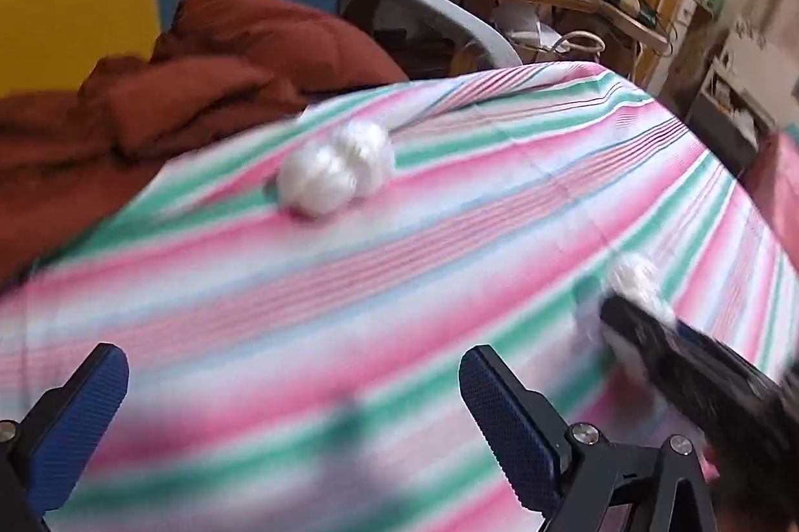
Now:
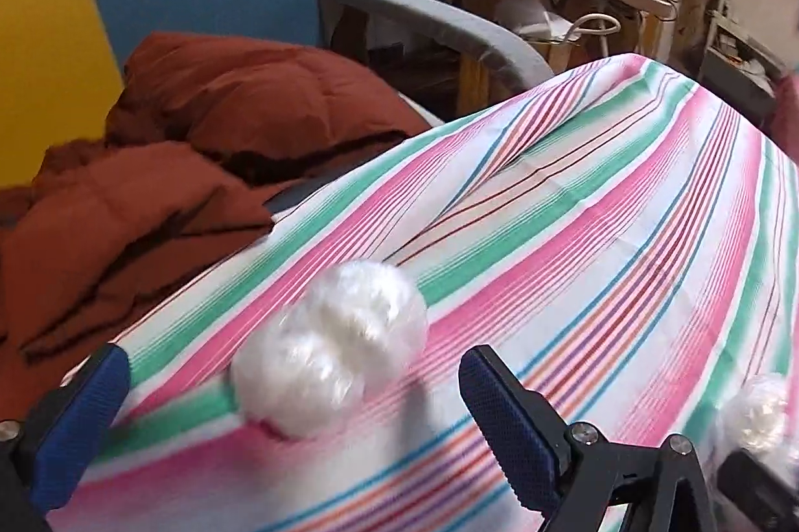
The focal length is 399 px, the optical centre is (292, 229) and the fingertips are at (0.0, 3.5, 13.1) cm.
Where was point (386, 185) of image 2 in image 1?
[373, 103]
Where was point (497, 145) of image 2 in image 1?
[454, 90]
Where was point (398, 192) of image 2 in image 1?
[384, 104]
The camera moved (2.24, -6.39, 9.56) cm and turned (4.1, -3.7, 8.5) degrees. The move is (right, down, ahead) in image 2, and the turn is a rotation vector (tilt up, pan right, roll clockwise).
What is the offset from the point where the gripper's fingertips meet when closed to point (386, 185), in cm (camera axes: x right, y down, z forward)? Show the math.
Match in image 1: (373, 103)
Lens distortion: too large to triangulate
Estimated depth ≈ 18.9 cm
Right of the camera = (x - centre x) · depth / focal length = (386 - 292) · 18.9 / 399 = 4.5 cm
Down from the camera = (y - centre y) · depth / focal length = (185 - 229) · 18.9 / 399 = -2.1 cm
Offset = (right, down, depth) - fingertips = (4.5, -2.1, 18.9) - (0.0, 3.5, 13.1) = (4.5, -5.6, 5.8) cm
Between the fingers? no
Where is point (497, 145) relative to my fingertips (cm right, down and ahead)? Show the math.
Match in image 1: (454, 90)
Lens distortion: too large to triangulate
Estimated depth ≈ 19.0 cm
Right of the camera ≈ 11.0 cm
Down from the camera ≈ -4.5 cm
Offset = (right, down, depth) - fingertips = (11.0, -4.5, 19.0) - (0.0, 3.5, 13.1) = (11.0, -8.0, 5.9) cm
Between the fingers? no
